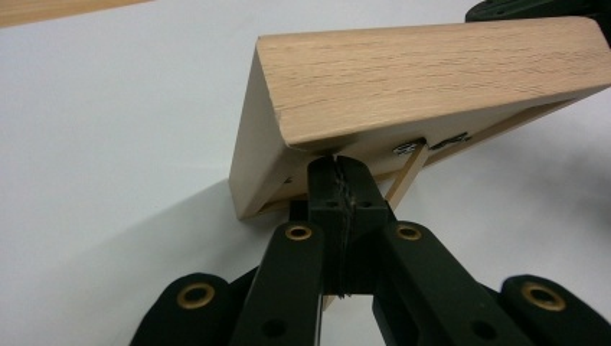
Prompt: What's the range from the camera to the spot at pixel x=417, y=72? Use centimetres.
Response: 7.3

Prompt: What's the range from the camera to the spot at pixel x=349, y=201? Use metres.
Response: 0.076

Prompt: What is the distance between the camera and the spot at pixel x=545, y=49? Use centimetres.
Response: 8.5

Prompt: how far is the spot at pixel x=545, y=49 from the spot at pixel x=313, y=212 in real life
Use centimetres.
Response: 7.9

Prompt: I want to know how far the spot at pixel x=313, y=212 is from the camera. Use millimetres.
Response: 73

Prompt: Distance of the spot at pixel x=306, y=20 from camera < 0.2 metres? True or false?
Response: false

